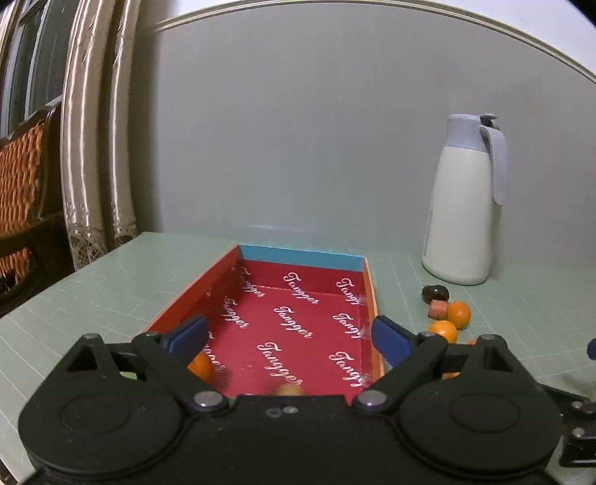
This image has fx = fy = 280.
Compare the depth of the spot at pixel (447, 234) and the spot at pixel (238, 382). Which is farther?
1. the spot at pixel (447, 234)
2. the spot at pixel (238, 382)
=> 1. the spot at pixel (447, 234)
Report the depth value at the spot at pixel (530, 268).
1. 5.9 cm
2. 22.5 cm
3. 11.5 cm
4. 43.9 cm
=> 4. 43.9 cm
What's the distance from my viewpoint to the spot at pixel (176, 50)?
1. 49.0 cm
2. 90.7 cm
3. 167.7 cm
=> 1. 49.0 cm
Does the spot at pixel (322, 224) fall at a range of less than 40 cm from the camera?
1. Yes
2. No
=> 2. No
Looking at this photo, what's the depth of the spot at pixel (328, 369)?
1. 23.1 cm
2. 41.4 cm
3. 74.1 cm
=> 1. 23.1 cm
Tell me how far into the scene the spot at pixel (138, 99) sits, measured from the camera.
1. 27.1 cm
2. 54.6 cm
3. 110.1 cm
4. 222.1 cm
=> 2. 54.6 cm
Estimate the true distance between the spot at pixel (530, 268) and the spot at pixel (328, 369).
1. 125.8 cm
2. 81.9 cm
3. 34.7 cm
4. 53.3 cm
=> 4. 53.3 cm
